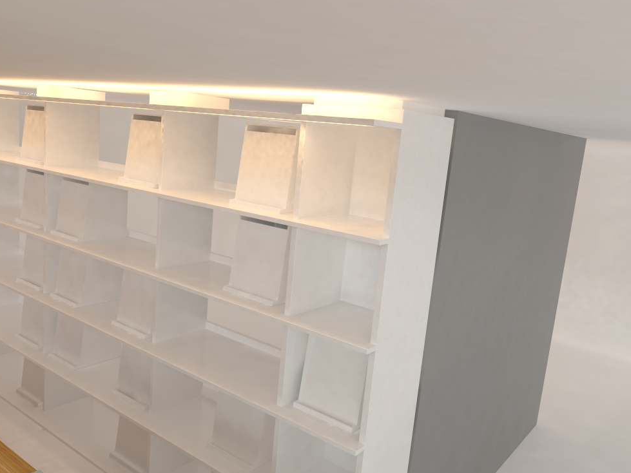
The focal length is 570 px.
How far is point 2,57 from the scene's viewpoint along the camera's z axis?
1418 mm

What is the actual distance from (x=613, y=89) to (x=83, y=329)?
2.61 meters

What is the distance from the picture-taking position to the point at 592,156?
16.7 ft

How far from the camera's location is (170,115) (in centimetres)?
228

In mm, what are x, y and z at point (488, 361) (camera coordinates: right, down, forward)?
(798, 574, 2634)

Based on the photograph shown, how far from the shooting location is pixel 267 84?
1506 mm

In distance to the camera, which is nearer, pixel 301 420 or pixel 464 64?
pixel 464 64

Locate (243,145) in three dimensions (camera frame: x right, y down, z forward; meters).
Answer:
(-0.26, -0.33, 2.08)

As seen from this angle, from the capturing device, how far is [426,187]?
180 cm

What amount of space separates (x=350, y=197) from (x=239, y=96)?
61 centimetres

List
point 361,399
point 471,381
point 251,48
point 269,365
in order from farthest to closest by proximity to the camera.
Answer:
point 471,381
point 269,365
point 361,399
point 251,48

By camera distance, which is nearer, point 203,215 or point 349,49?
point 349,49

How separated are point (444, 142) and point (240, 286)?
0.90 meters

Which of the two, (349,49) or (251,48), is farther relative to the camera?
(251,48)

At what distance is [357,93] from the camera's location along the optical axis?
153 centimetres

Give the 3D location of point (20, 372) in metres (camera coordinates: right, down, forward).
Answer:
(-1.81, 0.83, 3.49)

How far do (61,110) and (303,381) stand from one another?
1.88 meters

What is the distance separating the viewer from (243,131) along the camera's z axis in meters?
6.95

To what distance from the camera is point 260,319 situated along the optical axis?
5226 millimetres

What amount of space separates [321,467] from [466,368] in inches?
28.6

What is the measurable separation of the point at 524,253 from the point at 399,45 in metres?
2.29

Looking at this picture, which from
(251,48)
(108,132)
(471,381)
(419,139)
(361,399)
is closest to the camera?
(251,48)

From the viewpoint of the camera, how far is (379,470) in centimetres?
190
